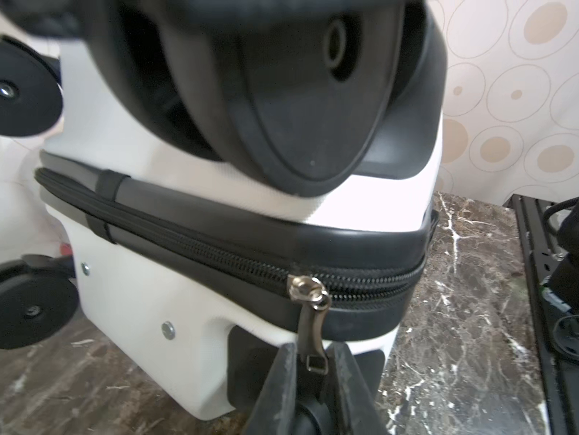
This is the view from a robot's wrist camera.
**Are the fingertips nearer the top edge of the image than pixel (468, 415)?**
Yes.

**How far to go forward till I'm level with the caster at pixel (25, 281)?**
The approach-axis offset between the TCP and the caster at pixel (25, 281) is 0.085 meters.

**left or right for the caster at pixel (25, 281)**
Compared with the jaws, the caster at pixel (25, 281) is off to the left.

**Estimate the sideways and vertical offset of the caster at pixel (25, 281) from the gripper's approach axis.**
The in-plane displacement from the gripper axis to the caster at pixel (25, 281) amounts to 0.225 meters to the left and 0.040 meters down.

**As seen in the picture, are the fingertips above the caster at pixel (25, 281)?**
No.

